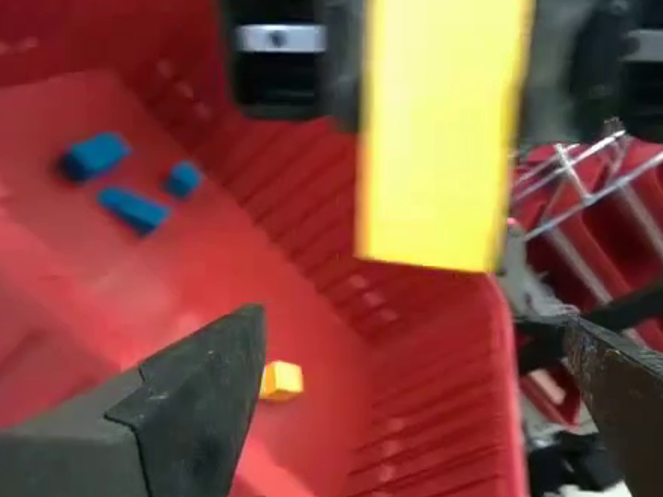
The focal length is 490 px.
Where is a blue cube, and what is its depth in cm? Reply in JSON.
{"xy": [95, 154], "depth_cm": 46.5}
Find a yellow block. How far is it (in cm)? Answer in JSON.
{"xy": [447, 21], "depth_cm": 9.8}
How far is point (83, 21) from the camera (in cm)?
46.2
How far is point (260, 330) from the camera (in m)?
0.104
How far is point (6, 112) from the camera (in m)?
0.442
